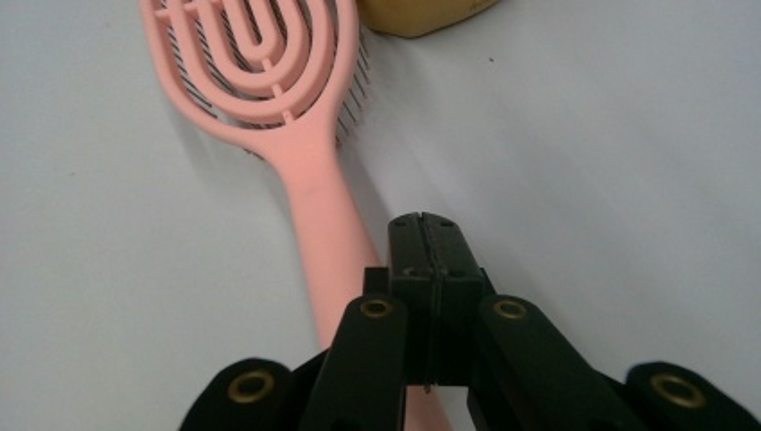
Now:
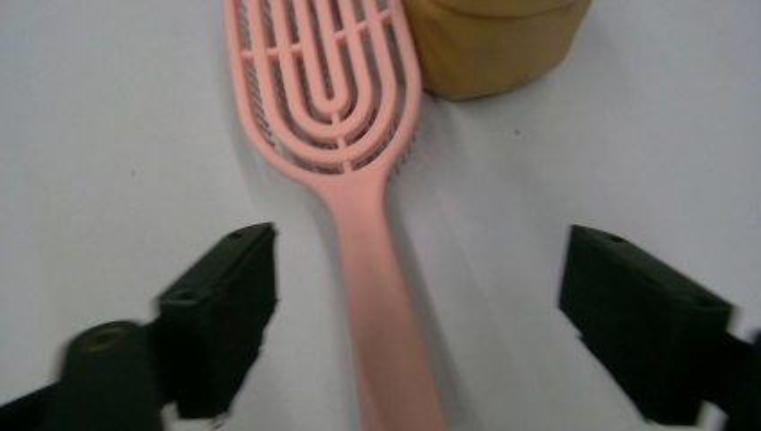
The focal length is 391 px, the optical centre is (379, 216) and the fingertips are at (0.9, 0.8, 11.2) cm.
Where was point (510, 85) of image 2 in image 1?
[470, 8]
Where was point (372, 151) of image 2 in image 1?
[314, 94]
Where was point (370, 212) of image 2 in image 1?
[319, 161]
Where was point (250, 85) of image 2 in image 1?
[170, 46]
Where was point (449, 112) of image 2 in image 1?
[408, 50]
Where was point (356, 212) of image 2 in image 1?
[303, 164]
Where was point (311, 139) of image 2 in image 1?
[244, 93]
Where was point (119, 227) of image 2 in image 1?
[63, 234]
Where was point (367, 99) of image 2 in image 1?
[297, 36]
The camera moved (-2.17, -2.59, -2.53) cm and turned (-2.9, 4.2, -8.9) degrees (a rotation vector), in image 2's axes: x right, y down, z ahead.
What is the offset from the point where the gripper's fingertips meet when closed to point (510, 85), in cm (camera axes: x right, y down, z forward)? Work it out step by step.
Same point in image 1: (470, 8)
Lens distortion: small
Without the rotation = (470, 8) rotated by (2.9, -4.2, 8.9) degrees = (475, 1)
Shift in y = 1 - 85 = -84 px
Pixels from centre = 1 - 216 = -215 px
Depth = (focal length * move down - pixels from centre * move ahead) / shift = (391 * (-2.59) - (-215) * (-2.53)) / (-84) = (-1012.69 - 543.95) / (-84) = -1556.64 / (-84) = 18.5 cm
Right of the camera = (x - centre x) * depth / focal length = (510 - 379) * 18.5 / 391 = 6.2 cm
Down from the camera = (y - centre y) * depth / focal length = (85 - 216) * 18.5 / 391 = -6.2 cm
Offset = (right, down, depth) - fingertips = (6.2, -6.2, 18.5) - (0.9, 0.8, 11.2) = (5.3, -7.0, 7.3) cm
Between the fingers? no
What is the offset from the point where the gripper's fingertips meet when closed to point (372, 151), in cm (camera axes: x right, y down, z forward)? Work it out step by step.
Same point in image 1: (314, 94)
Lens distortion: small
Without the rotation = (314, 94) rotated by (2.9, -4.2, 8.9) degrees = (305, 59)
Shift in y = 59 - 151 = -92 px
Pixels from centre = 59 - 216 = -157 px
Depth = (focal length * move down - pixels from centre * move ahead) / shift = (391 * (-2.59) - (-157) * (-2.53)) / (-92) = (-1012.69 - 397.21) / (-92) = -1409.9 / (-92) = 15.3 cm
Right of the camera = (x - centre x) * depth / focal length = (372 - 379) * 15.3 / 391 = -0.3 cm
Down from the camera = (y - centre y) * depth / focal length = (151 - 216) * 15.3 / 391 = -2.5 cm
Offset = (right, down, depth) - fingertips = (-0.3, -2.5, 15.3) - (0.9, 0.8, 11.2) = (-1.2, -3.3, 4.1) cm
Between the fingers? no
